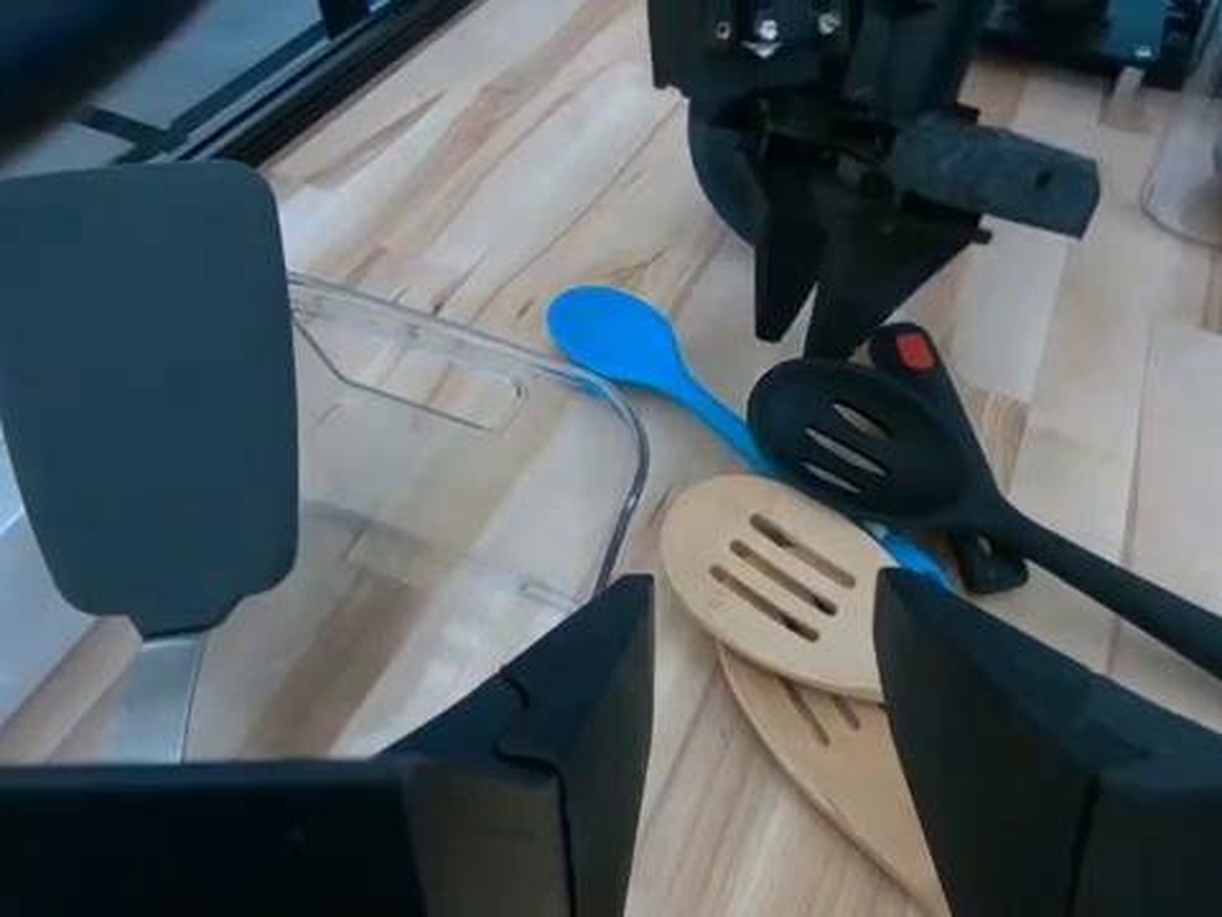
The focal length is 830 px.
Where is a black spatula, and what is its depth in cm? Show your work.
Position in the image: (133, 383)
Edges: (114, 169), (184, 730)
Apparent span = sqrt((184 - 114)^2 + (730 - 169)^2) = 565 px
Physical span ≈ 14.6 cm
Distance = focal length * physical span / apparent span = 830 * 14.6 / 565 = 21.4 cm
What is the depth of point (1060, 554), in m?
0.277
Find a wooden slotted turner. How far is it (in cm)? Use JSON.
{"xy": [767, 574], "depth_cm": 27.7}
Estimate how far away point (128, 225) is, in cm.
21.4
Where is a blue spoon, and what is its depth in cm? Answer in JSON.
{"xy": [619, 332], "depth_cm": 34.6}
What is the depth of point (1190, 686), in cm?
27.3
